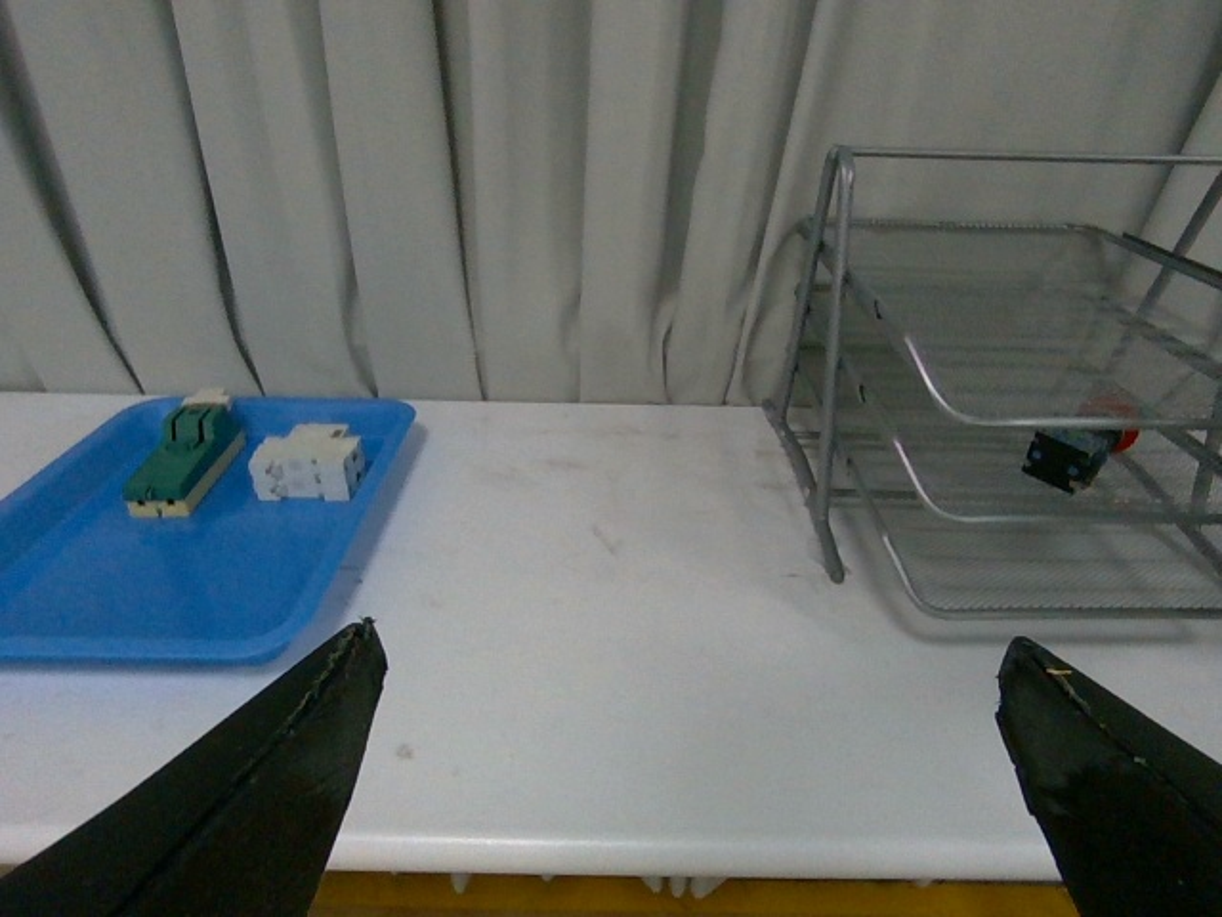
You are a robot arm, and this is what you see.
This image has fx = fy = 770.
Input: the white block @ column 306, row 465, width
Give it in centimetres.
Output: 8.4
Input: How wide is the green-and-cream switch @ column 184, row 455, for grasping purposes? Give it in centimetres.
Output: 5.6
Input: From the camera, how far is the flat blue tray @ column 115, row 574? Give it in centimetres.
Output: 51.9
